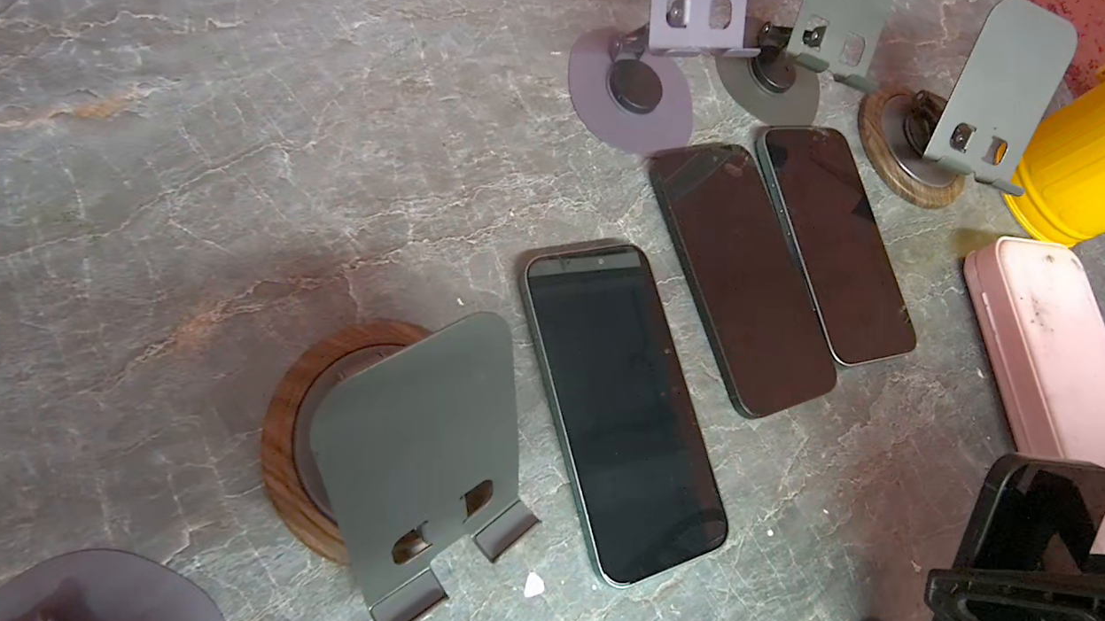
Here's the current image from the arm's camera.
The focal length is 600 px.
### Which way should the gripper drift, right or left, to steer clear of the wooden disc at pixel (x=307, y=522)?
right

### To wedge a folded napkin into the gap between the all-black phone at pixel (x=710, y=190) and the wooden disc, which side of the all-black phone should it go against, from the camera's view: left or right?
left

